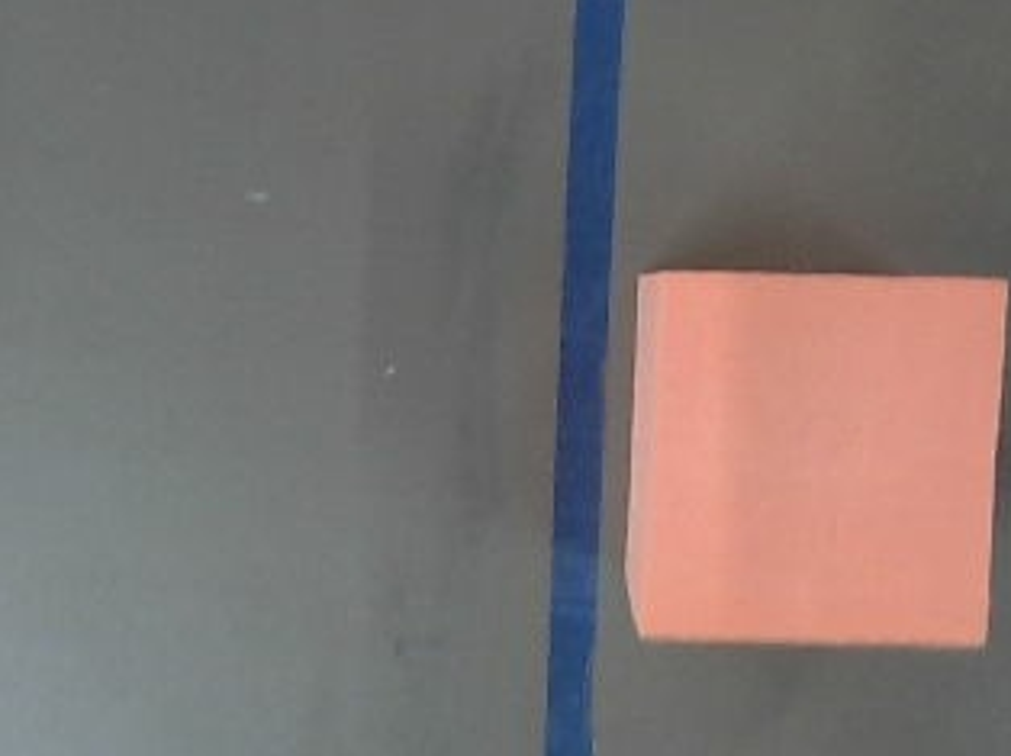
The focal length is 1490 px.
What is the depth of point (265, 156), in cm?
30.3
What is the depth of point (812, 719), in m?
0.318
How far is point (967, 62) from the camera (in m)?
0.301
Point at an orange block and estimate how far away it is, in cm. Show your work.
Position in the image: (816, 410)
Edges: (808, 641), (822, 274)
Span in the image = √((822 − 808)² + (641 − 274)²) = 367 px
Real span ≈ 6.1 cm
Distance = focal length × real span / span in the image = 1490 × 6.1 / 367 = 24.8 cm
